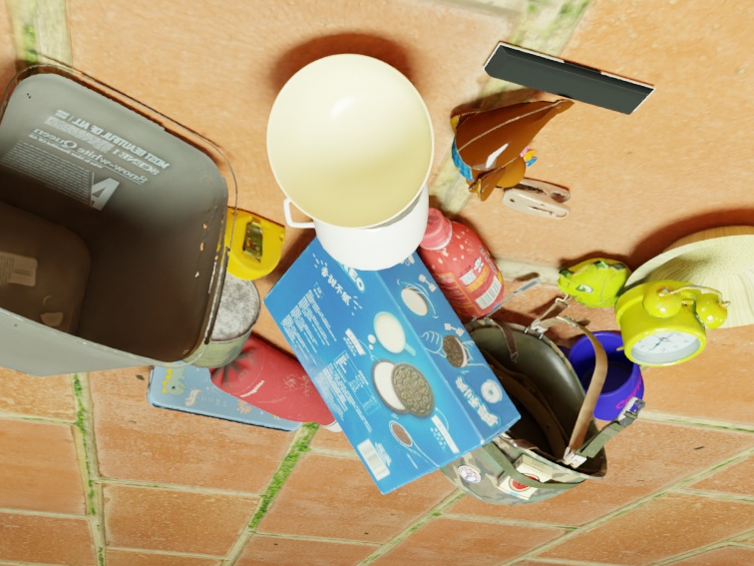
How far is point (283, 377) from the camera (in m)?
1.113
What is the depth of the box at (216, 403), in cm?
118.2
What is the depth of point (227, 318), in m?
0.900
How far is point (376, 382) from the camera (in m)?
0.828
